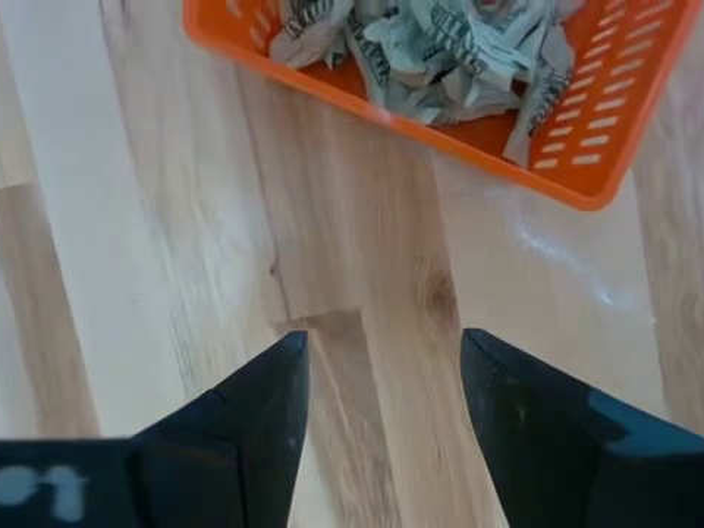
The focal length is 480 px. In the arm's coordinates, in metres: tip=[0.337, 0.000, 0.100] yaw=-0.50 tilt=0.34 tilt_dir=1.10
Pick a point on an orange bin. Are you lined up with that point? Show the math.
Orange bin: pixel (628, 34)
Going straight down, the gripper lands at: (372, 308)
Error right in the image: about 0.095 m
Error up in the image: about 0.105 m
Image right, in the arm's axes = (cos(yaw), sin(yaw)) = (cos(-0.50), sin(-0.50)) = (0.878, -0.479)
Image up, in the arm's axes = (-sin(yaw), cos(yaw)) = (0.479, 0.878)
Move = error right * image right + error up * image up = 0.095 * (0.878, -0.479) + 0.105 * (0.479, 0.878) = (0.134, 0.047) m
Target = tip + move = (0.337, 0.000) + (0.134, 0.047) = (0.471, 0.047) m
Length of the move = sqrt(0.134^2 + 0.047^2) = 0.142 m
Lined up (within 0.02 m)? 0.142 >= 0.02, so no
